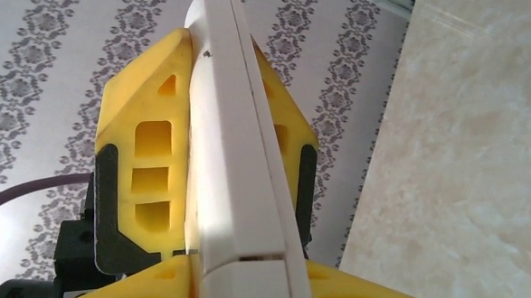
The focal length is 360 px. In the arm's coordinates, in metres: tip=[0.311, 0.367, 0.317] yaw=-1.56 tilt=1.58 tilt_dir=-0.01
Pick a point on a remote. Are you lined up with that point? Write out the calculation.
Remote: at (233, 191)
Going straight down, the gripper lands: right of the image
Gap right in the image ≈ 0.031 m (as if seen from straight overhead; perspective puts the point's pixel left of the landing spot)
Gap up in the image ≈ -0.013 m
Image right, in the arm's axes = (cos(yaw), sin(yaw)) = (cos(-1.56), sin(-1.56)) = (0.011, -1.000)
Image up, in the arm's axes = (-sin(yaw), cos(yaw)) = (1.000, 0.011)
Move = gap right × image right + gap up × image up = 0.031 × (0.011, -1.000) + (-0.013) × (1.000, 0.011) = (-0.013, -0.031) m
Goal = tip + move = (0.311, 0.367) + (-0.013, -0.031) = (0.298, 0.336) m
Distance to move = √((-0.013)² + (-0.031)²) = 0.034 m
Lined up (within 0.02 m)? 0.034 ≥ 0.02, so no
